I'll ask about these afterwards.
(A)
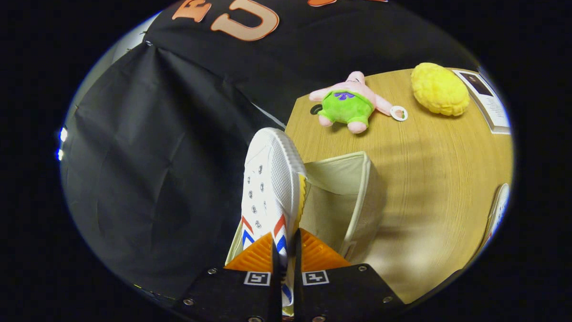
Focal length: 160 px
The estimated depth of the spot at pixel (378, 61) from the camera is 42 centimeters.
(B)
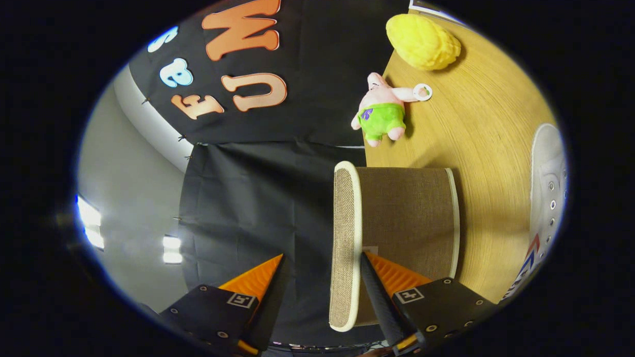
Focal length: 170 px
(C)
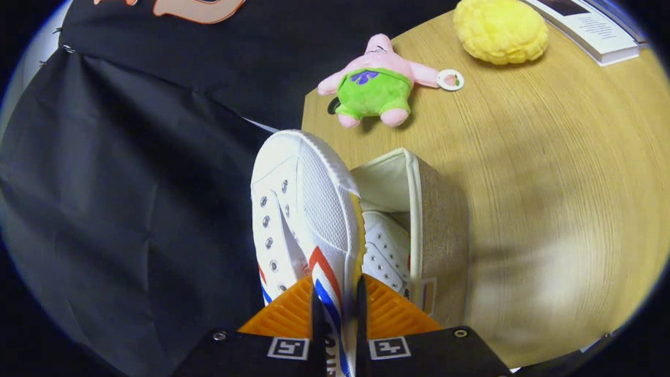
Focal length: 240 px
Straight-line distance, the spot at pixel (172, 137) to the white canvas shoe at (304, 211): 89 centimeters.
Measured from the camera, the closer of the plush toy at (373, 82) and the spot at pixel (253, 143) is the plush toy at (373, 82).
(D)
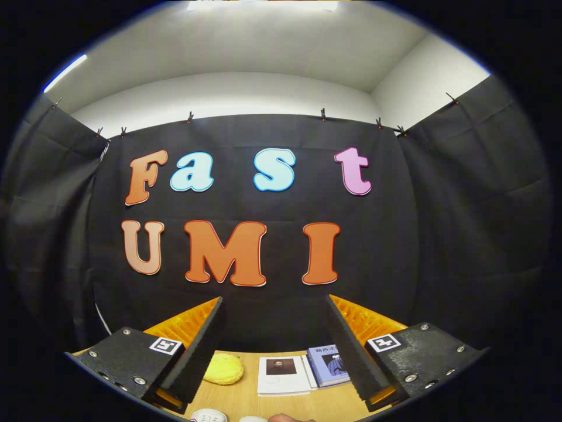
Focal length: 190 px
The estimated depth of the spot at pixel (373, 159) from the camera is 101 centimeters.
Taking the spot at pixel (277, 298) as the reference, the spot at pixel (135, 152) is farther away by 19 centimeters.
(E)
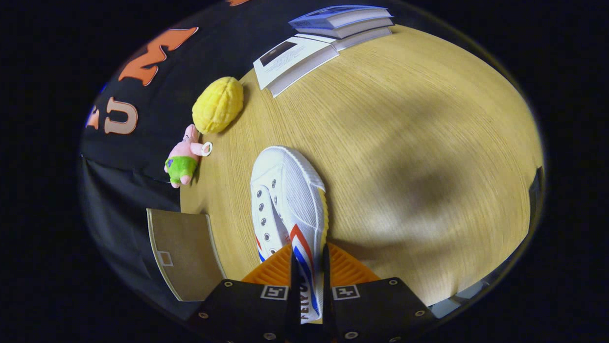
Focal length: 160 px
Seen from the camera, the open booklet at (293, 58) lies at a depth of 24 centimeters.
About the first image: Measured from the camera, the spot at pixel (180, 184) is 63 centimeters away.
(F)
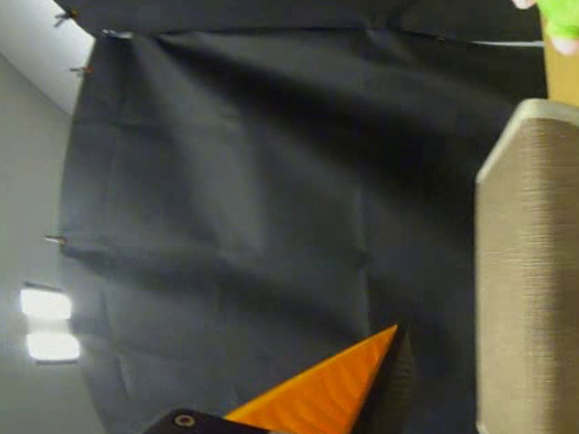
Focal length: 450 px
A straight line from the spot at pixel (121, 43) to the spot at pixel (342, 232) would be 107 centimeters long.
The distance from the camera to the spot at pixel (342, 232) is 103 centimeters.
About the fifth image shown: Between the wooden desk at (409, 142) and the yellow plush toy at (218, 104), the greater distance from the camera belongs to the yellow plush toy.
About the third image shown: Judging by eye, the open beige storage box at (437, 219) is 20 centimeters from the camera.
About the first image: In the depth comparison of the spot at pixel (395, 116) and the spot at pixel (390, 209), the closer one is the spot at pixel (390, 209).
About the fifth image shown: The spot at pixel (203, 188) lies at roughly 43 centimeters from the camera.
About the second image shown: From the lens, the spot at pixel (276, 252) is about 88 centimeters away.
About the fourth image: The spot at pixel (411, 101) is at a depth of 133 centimeters.
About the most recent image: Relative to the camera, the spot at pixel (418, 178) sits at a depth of 98 centimeters.
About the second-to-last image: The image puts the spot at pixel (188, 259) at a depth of 24 centimeters.
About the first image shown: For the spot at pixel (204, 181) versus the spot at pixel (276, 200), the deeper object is the spot at pixel (204, 181).
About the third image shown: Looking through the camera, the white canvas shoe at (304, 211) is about 13 centimeters away.
